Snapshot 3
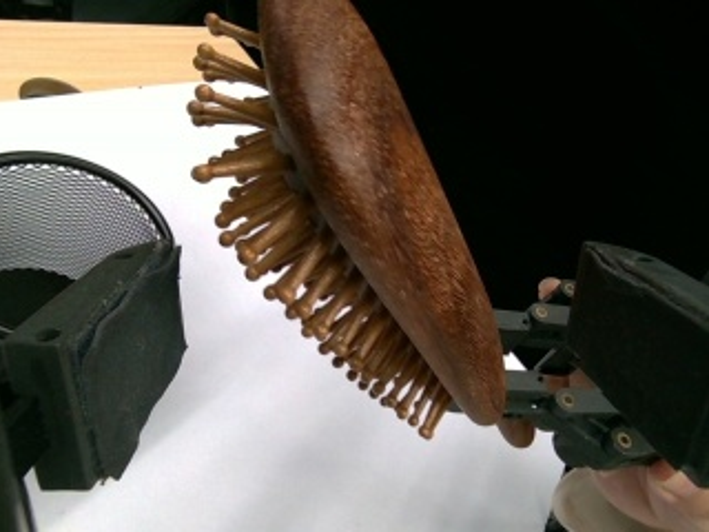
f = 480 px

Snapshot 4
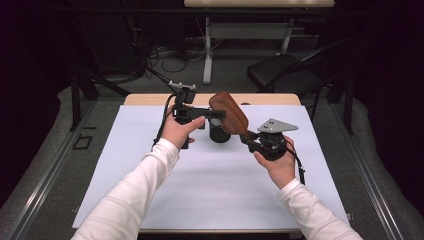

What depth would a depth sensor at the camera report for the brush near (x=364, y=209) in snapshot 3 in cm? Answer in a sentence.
The brush near (x=364, y=209) in snapshot 3 has a depth from the camera of 8.6 centimetres.
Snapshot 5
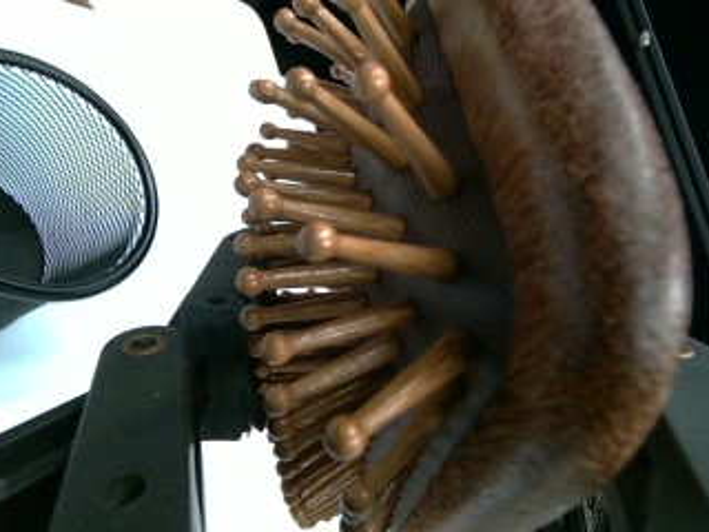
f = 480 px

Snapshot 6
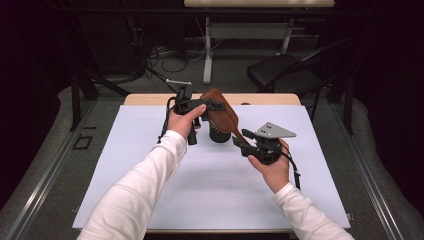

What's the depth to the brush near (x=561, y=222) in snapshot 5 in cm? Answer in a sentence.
The depth at the brush near (x=561, y=222) in snapshot 5 is 4.9 centimetres.
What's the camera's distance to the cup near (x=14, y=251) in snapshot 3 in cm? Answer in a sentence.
The cup near (x=14, y=251) in snapshot 3 has a depth from the camera of 24.1 centimetres.
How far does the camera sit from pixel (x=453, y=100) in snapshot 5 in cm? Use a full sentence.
The distance between the camera and pixel (x=453, y=100) in snapshot 5 comes out to 6.7 centimetres.
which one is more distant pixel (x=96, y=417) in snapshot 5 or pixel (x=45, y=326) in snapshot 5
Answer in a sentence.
Of the pair pixel (x=96, y=417) in snapshot 5 and pixel (x=45, y=326) in snapshot 5, the one farther out is pixel (x=45, y=326) in snapshot 5.
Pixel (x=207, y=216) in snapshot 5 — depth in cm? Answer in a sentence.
In camera coordinates, pixel (x=207, y=216) in snapshot 5 has a depth of 35.7 centimetres.
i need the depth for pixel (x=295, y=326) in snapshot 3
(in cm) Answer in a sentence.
Pixel (x=295, y=326) in snapshot 3 appears at a camera distance of 36.4 centimetres.
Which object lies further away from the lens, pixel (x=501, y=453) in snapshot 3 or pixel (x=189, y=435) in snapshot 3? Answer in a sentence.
Of pixel (x=501, y=453) in snapshot 3 and pixel (x=189, y=435) in snapshot 3, the more remote from the camera is pixel (x=501, y=453) in snapshot 3.
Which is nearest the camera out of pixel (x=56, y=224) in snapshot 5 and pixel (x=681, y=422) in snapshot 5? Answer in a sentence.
Between pixel (x=56, y=224) in snapshot 5 and pixel (x=681, y=422) in snapshot 5, the one that comes first in depth is pixel (x=681, y=422) in snapshot 5.
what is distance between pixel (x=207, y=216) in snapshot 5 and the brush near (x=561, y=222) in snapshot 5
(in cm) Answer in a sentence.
Measured in 3D, the distance from pixel (x=207, y=216) in snapshot 5 to the brush near (x=561, y=222) in snapshot 5 is 33.7 centimetres.
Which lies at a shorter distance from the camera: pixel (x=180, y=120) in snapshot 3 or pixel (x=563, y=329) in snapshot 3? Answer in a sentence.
Between pixel (x=180, y=120) in snapshot 3 and pixel (x=563, y=329) in snapshot 3, the lens is nearest to pixel (x=563, y=329) in snapshot 3.
